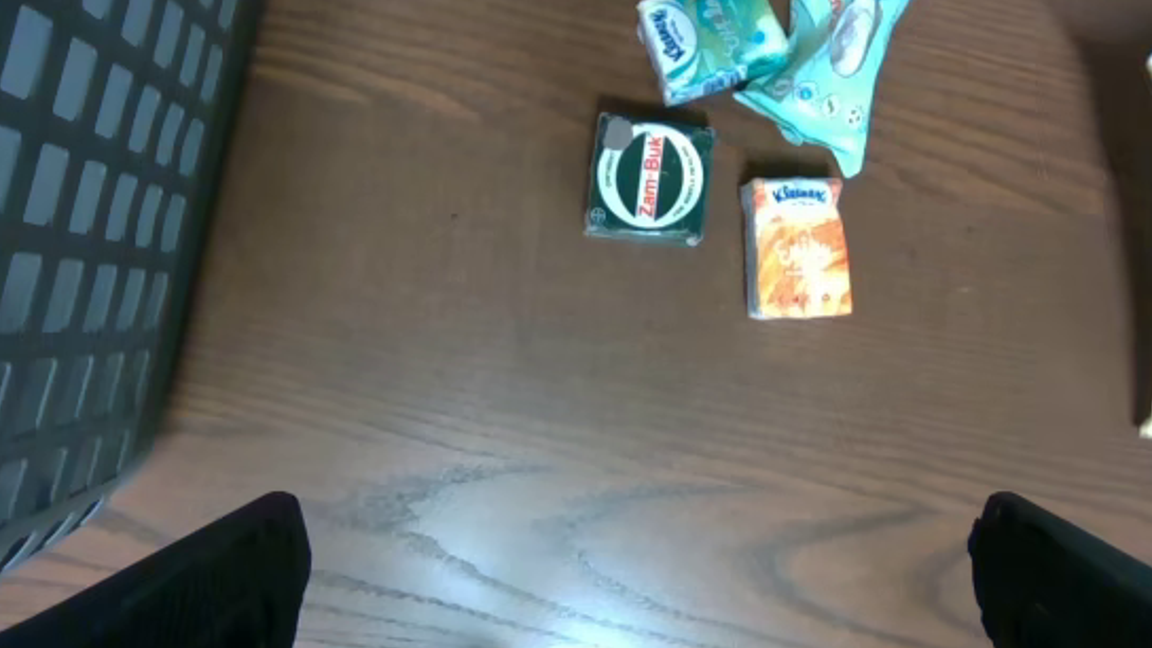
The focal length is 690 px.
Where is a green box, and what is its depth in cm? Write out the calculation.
Location: (655, 153)
Edge pixels: (641, 240), (657, 122)
Size in pixels = sqrt((657 - 641)^2 + (240 - 122)^2) = 119 px
True size ≈ 6.3 cm
Depth = focal length * true size / size in pixels = 690 * 6.3 / 119 = 36.5 cm
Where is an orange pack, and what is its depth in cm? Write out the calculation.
Location: (795, 236)
Edge pixels: (792, 178), (800, 316)
Size in pixels = sqrt((800 - 792)^2 + (316 - 178)^2) = 138 px
True size ≈ 7.2 cm
Depth = focal length * true size / size in pixels = 690 * 7.2 / 138 = 36.0 cm
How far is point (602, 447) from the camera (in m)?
0.374
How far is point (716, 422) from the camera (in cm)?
38.0
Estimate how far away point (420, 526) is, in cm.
36.3
